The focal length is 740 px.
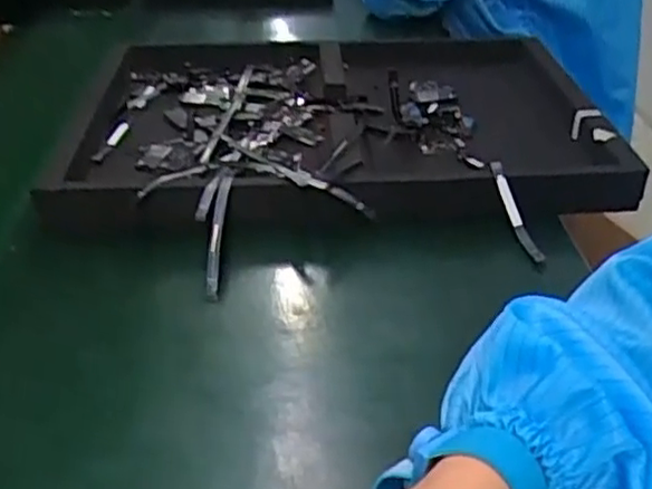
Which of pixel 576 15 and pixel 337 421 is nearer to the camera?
pixel 337 421

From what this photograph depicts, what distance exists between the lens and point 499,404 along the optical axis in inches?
11.26

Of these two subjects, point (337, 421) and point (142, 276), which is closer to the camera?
point (337, 421)

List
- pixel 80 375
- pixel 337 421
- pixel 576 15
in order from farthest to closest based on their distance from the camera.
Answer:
pixel 576 15, pixel 80 375, pixel 337 421

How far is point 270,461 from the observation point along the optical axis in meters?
0.36

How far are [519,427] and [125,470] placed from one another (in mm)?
193

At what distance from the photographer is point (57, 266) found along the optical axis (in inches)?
19.04

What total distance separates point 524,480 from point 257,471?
0.14 m

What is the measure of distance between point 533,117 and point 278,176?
0.31 meters

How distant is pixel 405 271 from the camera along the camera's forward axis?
0.50 metres

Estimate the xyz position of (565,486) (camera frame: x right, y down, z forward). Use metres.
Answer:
(0.088, 0.089, 0.267)

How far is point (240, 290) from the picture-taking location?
475 millimetres

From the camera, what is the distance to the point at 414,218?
1.666ft

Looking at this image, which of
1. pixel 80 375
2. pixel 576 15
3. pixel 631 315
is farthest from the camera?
pixel 576 15

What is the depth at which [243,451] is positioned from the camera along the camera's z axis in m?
0.37

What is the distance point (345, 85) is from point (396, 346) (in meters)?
0.34

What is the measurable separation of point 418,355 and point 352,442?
72mm

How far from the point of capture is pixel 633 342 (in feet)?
1.00

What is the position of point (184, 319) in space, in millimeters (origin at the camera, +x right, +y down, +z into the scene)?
(-85, 45, 450)

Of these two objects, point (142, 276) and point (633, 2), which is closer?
point (142, 276)

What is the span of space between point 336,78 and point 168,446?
0.41 meters

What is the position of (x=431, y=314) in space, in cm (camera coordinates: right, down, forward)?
(6.6, 4.4, 45.8)

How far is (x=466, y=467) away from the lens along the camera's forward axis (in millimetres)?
261
